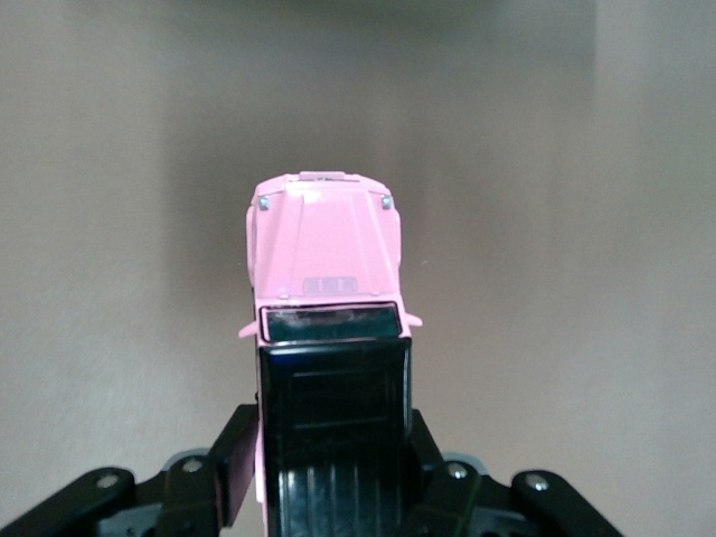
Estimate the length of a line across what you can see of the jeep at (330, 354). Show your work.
Real span: about 4.6 cm
Edges: (256, 354), (410, 354)
Apparent span = 410 - 256 = 154 px
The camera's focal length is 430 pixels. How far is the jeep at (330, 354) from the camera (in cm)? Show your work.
Depth = focal length * real span / apparent span = 430 * 4.6 / 154 = 12.8 cm
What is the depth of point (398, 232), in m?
0.268
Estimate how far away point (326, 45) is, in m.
0.266
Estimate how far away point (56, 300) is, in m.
0.227
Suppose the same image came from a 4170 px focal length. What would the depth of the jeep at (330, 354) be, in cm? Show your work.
Depth = focal length * real span / apparent span = 4170 * 4.6 / 154 = 124.6 cm
